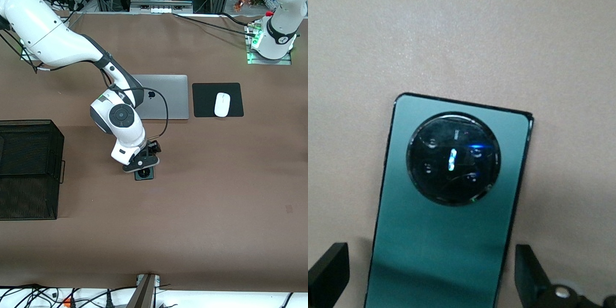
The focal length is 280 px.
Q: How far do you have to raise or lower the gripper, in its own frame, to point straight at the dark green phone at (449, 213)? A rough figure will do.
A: 3cm up.
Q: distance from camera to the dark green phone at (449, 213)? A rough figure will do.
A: Approx. 15cm.
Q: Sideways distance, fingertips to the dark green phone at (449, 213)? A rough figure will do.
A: 1cm right.
